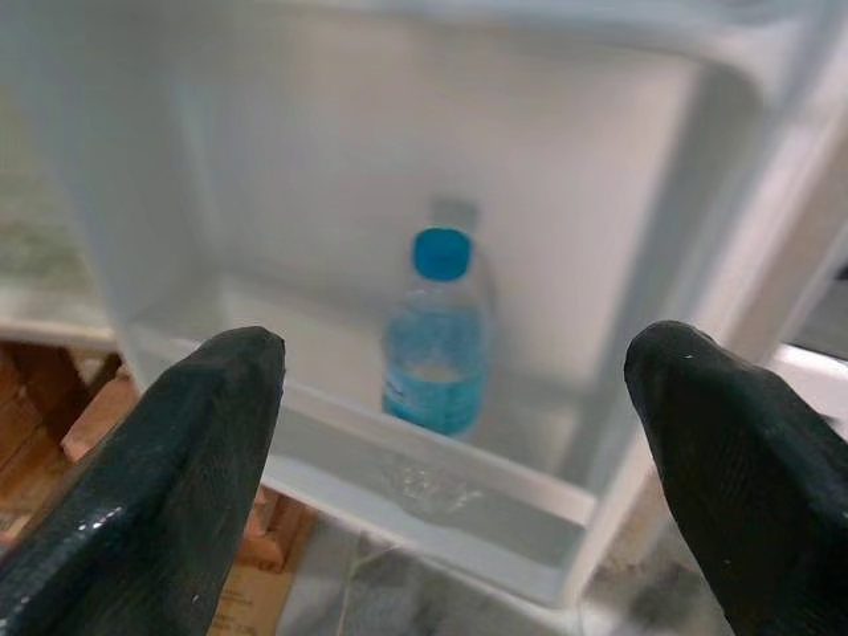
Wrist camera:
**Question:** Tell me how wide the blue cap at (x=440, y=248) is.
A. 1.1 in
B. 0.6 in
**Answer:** A. 1.1 in

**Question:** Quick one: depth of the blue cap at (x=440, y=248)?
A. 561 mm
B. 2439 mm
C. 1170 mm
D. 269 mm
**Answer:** D. 269 mm

